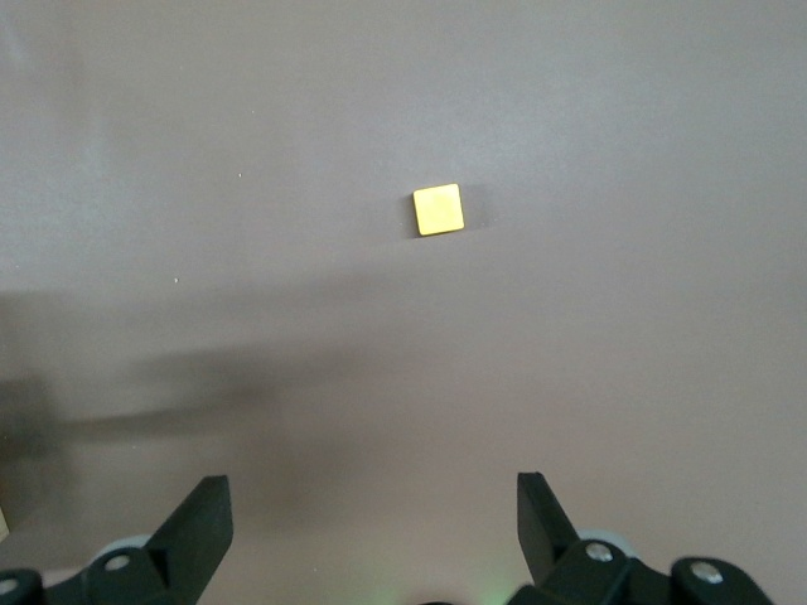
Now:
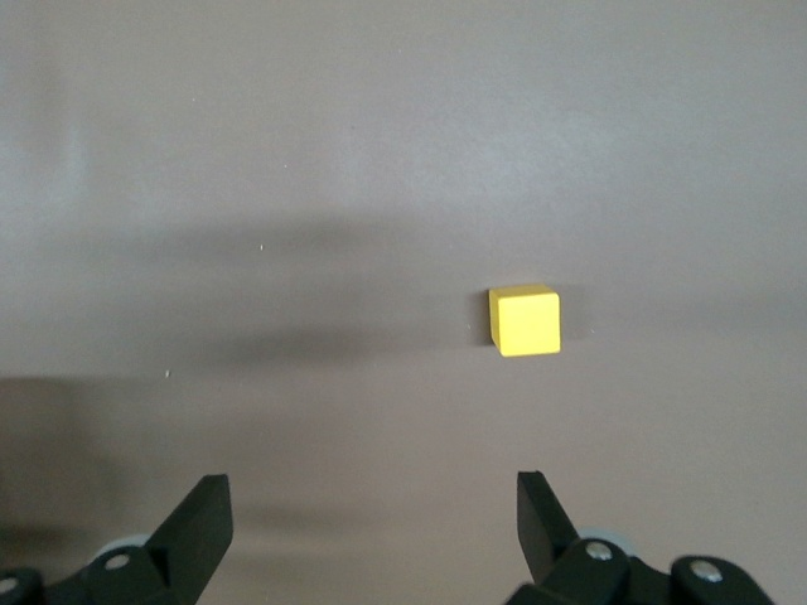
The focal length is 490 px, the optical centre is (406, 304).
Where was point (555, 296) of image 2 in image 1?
[455, 185]
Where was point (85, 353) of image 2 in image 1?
[113, 275]
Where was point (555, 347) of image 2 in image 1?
[460, 223]
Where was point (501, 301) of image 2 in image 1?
[416, 194]
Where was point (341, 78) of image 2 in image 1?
[285, 46]
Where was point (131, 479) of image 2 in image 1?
[156, 374]
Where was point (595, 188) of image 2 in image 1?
[482, 109]
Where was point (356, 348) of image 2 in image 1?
[317, 250]
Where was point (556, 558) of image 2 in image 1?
on the gripper
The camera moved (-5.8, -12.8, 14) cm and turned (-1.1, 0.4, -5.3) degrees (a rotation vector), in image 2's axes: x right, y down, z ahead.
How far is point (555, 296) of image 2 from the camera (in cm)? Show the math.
Same point in image 1: (455, 185)
Lens distortion: small
Corrected for the turn = (455, 185) rotated by (1.1, -0.4, 5.3) degrees = (463, 180)
Disparity in y = 180 − 296 = -116 px
Pixels from centre = 180 − 304 = -124 px
Depth = (focal length × move down − pixels from centre × move ahead) ÷ disparity = (490 × (-12.8) − (-124) × 14) ÷ (-116) = (-6272 − (-1736)) ÷ (-116) = -4536 ÷ (-116) = 39.1 cm
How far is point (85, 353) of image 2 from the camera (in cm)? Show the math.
Same point in image 1: (113, 275)
Lens distortion: small
Corrected for the turn = (113, 275) rotated by (1.1, -0.4, 5.3) degrees = (112, 238)
Disparity in y = 238 − 353 = -115 px
Pixels from centre = 238 − 304 = -66 px
Depth = (focal length × move down − pixels from centre × move ahead) ÷ disparity = (490 × (-12.8) − (-66) × 14) ÷ (-115) = (-6272 − (-924)) ÷ (-115) = -5348 ÷ (-115) = 46.5 cm
